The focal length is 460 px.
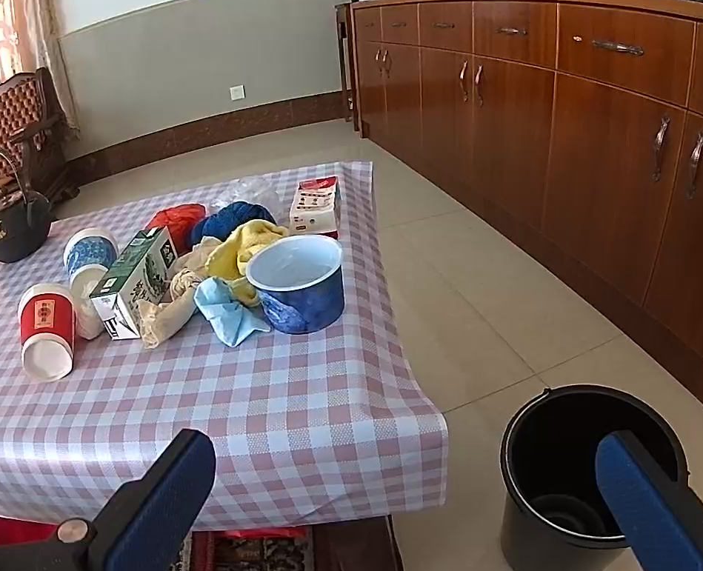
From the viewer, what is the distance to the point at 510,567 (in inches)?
22.44

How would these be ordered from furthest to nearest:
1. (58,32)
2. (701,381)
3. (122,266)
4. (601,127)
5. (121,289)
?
(58,32), (601,127), (701,381), (122,266), (121,289)

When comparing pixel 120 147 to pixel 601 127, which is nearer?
pixel 601 127

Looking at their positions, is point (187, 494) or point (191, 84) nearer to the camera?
point (187, 494)

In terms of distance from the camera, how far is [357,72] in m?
2.266

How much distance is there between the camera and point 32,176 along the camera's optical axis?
1.889 metres

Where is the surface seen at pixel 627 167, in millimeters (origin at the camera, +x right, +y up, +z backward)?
(573, 259, -811)

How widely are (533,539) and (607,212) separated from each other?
2.479 ft

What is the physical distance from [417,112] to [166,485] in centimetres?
183.5

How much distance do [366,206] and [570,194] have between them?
65.2cm

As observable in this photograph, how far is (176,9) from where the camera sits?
2230mm

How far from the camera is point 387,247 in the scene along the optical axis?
1421mm

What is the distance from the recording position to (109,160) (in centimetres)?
258.7

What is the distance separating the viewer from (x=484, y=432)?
2.627ft

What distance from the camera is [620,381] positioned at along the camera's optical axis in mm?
840

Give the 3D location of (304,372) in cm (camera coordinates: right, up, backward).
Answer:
(-3.6, -6.5, -33.9)

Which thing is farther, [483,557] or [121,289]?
[483,557]

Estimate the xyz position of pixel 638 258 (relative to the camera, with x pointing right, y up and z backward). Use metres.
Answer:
(0.621, 0.065, -0.847)

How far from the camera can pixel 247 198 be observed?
554mm

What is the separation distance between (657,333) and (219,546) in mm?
959

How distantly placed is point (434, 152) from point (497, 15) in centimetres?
69.1

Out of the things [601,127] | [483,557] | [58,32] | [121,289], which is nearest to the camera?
[121,289]

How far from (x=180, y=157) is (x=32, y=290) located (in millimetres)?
2545
